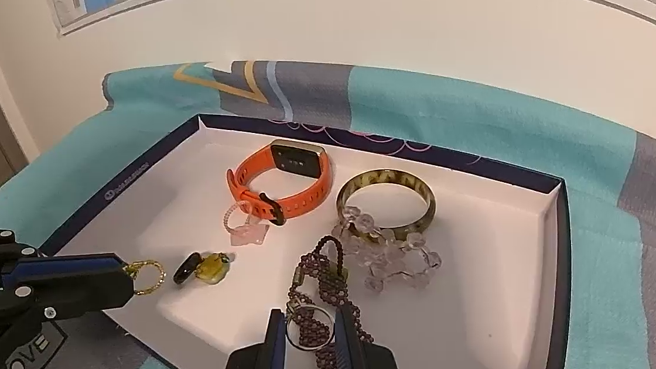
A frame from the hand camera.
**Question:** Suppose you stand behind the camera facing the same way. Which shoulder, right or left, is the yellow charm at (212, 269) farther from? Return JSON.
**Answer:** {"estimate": "right"}

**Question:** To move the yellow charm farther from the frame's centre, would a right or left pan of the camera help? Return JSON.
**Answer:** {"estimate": "right"}

